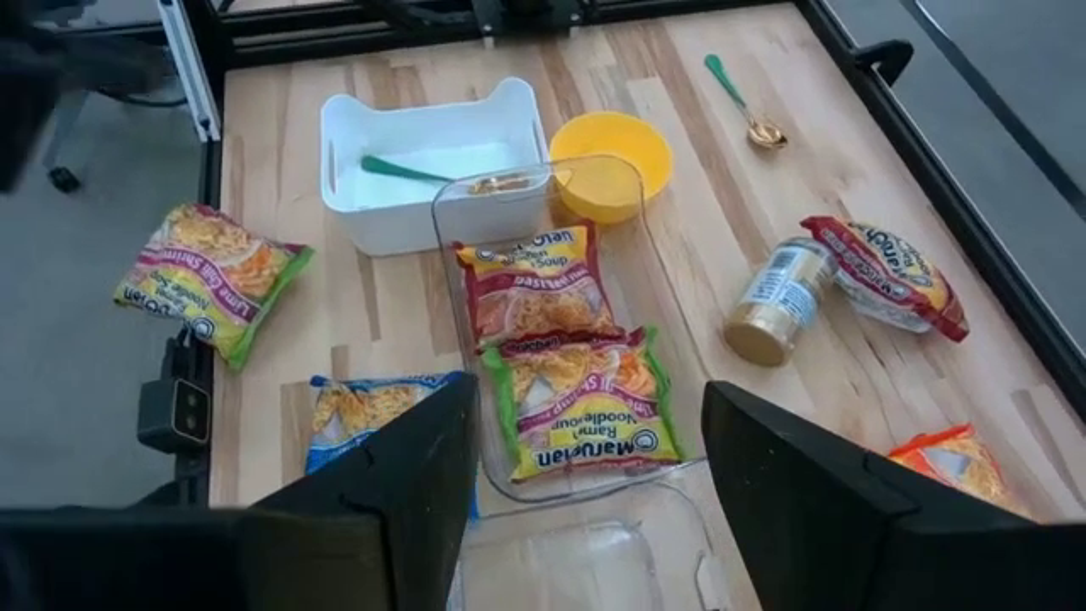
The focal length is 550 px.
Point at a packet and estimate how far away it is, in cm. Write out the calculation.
Location: (209, 277)
Endpoints: (150, 239), (270, 307)
Apparent size = sqrt((270 - 150)^2 + (307 - 239)^2) = 138 px
Physical size ≈ 11.7 cm
Distance = focal length * physical size / apparent size = 550 * 11.7 / 138 = 46.6 cm
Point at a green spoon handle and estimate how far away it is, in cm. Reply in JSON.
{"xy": [715, 65], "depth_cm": 66.6}
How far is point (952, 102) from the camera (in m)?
1.91
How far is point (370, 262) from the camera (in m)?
0.52
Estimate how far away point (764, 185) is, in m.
0.58
